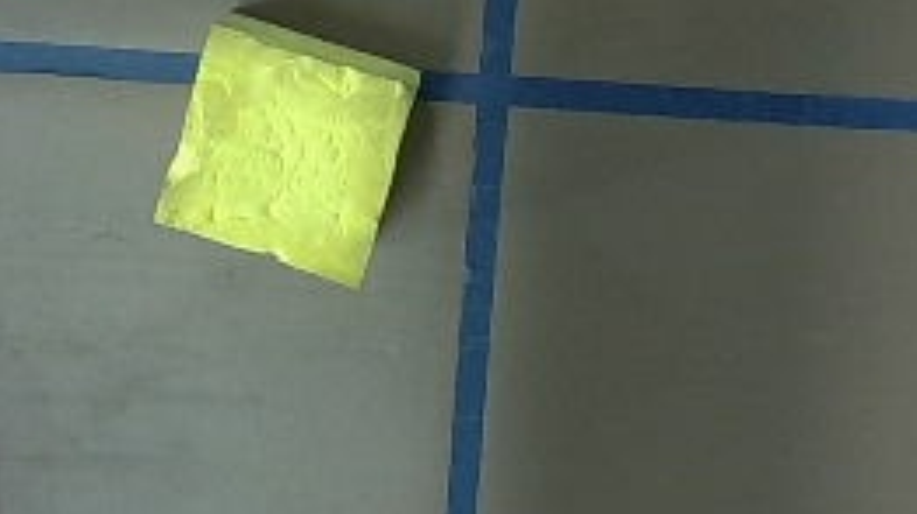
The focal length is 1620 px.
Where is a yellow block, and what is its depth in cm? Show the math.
Position in the image: (281, 166)
Edges: (257, 250), (321, 43)
Apparent span = sqrt((321 - 257)^2 + (250 - 43)^2) = 217 px
Physical span: about 6.0 cm
Depth = focal length * physical span / apparent span = 1620 * 6.0 / 217 = 44.8 cm
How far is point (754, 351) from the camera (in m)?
0.514
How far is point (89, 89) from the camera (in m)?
0.503
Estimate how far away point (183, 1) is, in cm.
50.0
